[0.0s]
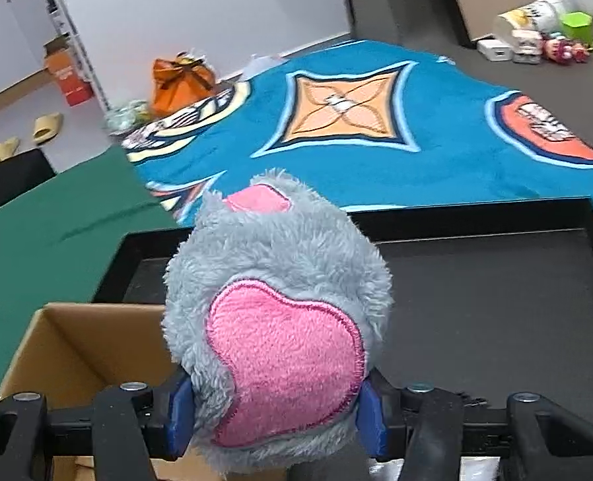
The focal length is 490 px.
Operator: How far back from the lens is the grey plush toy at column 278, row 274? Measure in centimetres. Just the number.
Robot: 11.7
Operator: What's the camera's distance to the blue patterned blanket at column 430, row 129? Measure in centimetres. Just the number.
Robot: 48.9
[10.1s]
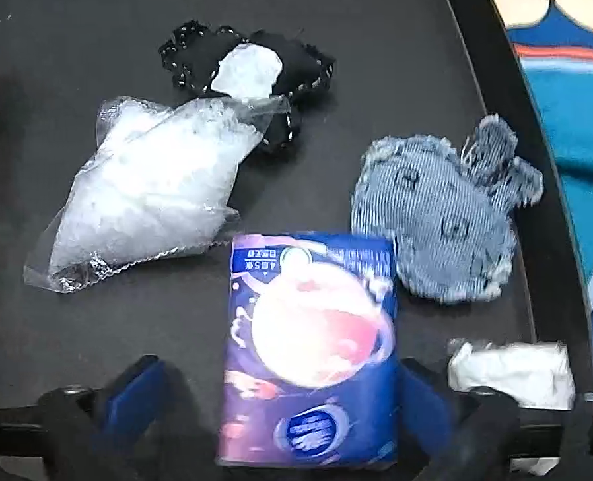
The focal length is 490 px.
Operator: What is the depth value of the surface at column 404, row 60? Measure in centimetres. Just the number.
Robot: 19.6
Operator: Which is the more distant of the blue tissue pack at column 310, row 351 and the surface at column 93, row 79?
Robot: surface at column 93, row 79
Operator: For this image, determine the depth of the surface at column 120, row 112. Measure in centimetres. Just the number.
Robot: 16.7
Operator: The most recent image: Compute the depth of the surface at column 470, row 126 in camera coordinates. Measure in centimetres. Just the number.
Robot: 18.4
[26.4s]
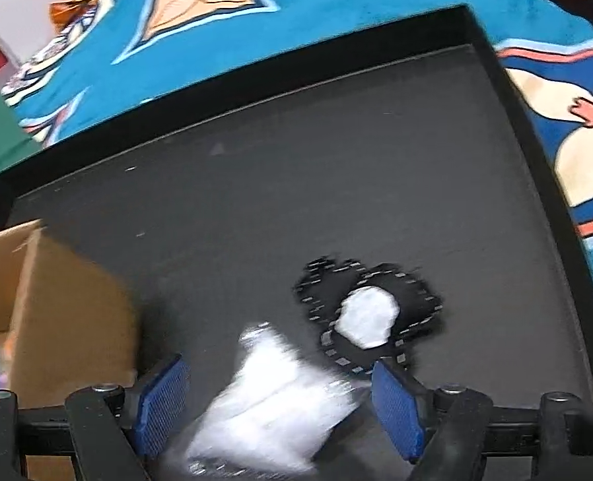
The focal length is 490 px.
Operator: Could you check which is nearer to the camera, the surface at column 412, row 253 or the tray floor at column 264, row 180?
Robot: surface at column 412, row 253
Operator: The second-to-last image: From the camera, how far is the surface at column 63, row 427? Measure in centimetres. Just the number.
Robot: 7.7
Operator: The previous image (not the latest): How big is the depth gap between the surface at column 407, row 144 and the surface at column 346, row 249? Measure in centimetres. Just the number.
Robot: 2.6
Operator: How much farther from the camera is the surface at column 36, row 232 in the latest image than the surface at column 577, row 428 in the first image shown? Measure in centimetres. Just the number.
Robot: 11.8
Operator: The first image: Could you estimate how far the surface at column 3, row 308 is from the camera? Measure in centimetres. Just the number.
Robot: 45.4
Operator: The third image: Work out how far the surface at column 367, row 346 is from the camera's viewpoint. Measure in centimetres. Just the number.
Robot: 20.7
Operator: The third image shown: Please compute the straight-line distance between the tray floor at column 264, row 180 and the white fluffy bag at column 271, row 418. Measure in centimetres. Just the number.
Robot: 14.6
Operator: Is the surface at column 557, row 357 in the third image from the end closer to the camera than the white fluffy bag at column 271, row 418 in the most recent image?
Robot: no
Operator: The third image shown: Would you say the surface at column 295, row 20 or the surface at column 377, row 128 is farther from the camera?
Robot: surface at column 295, row 20
